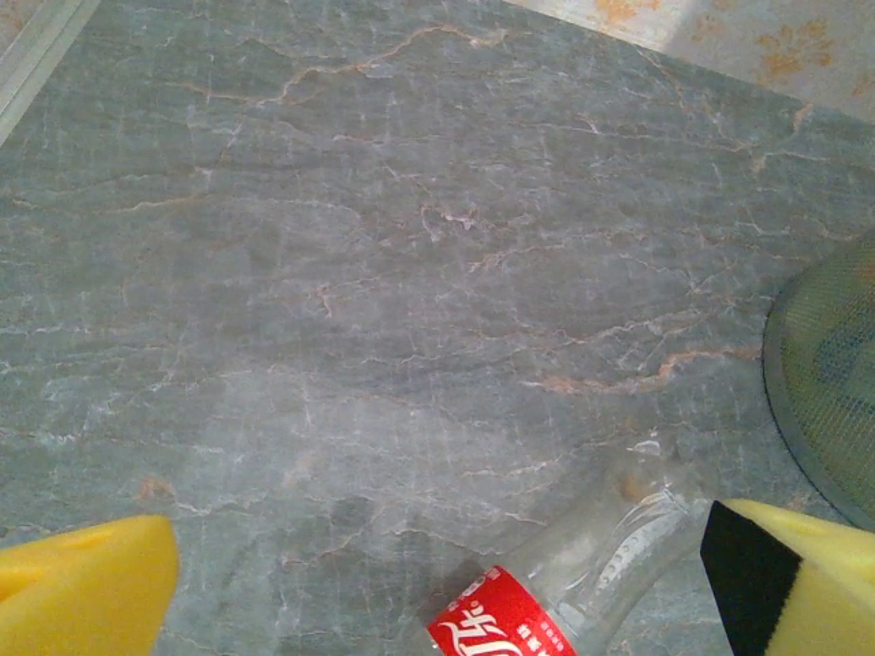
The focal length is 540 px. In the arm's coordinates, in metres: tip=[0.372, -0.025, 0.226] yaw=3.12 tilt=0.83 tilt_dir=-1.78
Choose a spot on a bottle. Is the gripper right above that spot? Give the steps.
Bottle: pixel (557, 595)
Going straight down, the gripper lands at: (365, 530)
Gap right in the picture ≈ 0.085 m
Gap up in the picture ≈ -0.028 m
Picture right, in the arm's axes = (cos(yaw), sin(yaw)) = (cos(3.12), sin(3.12)) = (-1.000, 0.022)
Picture up, in the arm's axes = (-sin(yaw), cos(yaw)) = (-0.022, -1.000)
Move = gap right * picture right + gap up * picture up = 0.085 * (-1.000, 0.022) + (-0.028) * (-0.022, -1.000) = (-0.084, 0.030) m
Target = tip + move = (0.372, -0.025) + (-0.084, 0.030) = (0.288, 0.005) m
Distance to move = sqrt((-0.084)^2 + 0.030^2) = 0.089 m
Lined up (within 0.02 m)? 0.089 >= 0.02, so no
